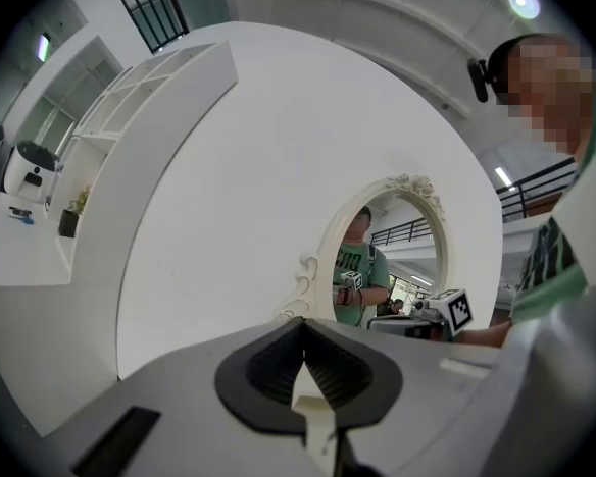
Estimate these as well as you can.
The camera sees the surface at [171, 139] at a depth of 0.474 m.
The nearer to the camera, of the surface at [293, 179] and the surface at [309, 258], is the surface at [309, 258].
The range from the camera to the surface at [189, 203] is 0.505 m.
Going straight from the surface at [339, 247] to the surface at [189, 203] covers 0.559 m.
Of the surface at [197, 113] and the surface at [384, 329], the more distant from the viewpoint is the surface at [197, 113].
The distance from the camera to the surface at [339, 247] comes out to 0.450 m.
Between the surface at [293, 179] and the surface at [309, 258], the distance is 0.280 m.
